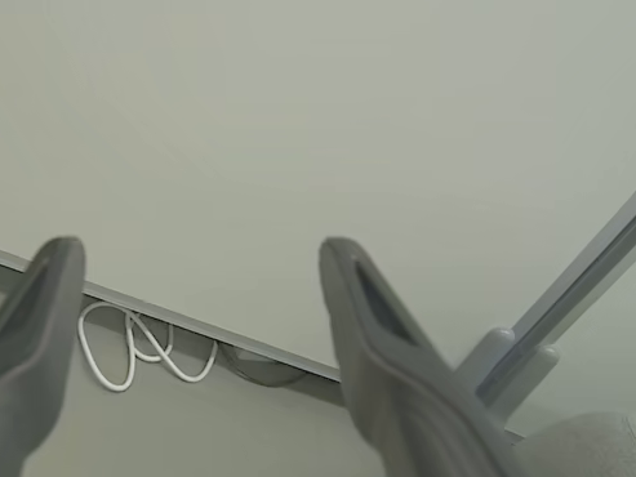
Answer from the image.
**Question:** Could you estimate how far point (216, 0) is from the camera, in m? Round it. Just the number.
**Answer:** 0.63

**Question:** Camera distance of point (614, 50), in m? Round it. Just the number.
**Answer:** 0.73

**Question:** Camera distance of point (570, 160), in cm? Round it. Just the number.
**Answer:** 80

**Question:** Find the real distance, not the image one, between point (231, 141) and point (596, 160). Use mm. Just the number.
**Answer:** 436

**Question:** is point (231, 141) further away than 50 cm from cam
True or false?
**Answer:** True.

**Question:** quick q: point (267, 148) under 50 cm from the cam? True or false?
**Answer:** False.

